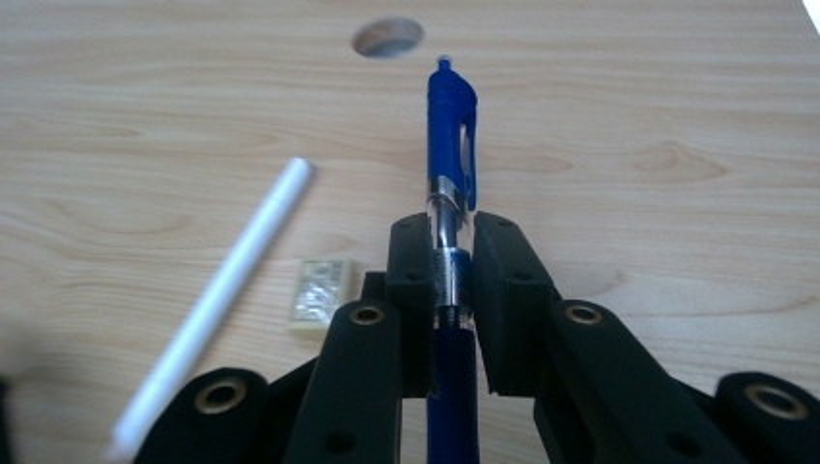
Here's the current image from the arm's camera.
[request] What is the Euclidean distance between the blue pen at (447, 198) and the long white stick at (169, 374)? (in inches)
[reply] 5.1 inches
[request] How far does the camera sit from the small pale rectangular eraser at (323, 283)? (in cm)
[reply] 17.2 centimetres
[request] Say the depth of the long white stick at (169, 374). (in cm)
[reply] 16.2 centimetres
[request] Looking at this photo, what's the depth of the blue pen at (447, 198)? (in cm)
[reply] 11.9 centimetres
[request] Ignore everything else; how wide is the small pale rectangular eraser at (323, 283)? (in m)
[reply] 0.021 metres
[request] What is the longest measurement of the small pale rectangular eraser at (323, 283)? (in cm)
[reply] 3.0 centimetres
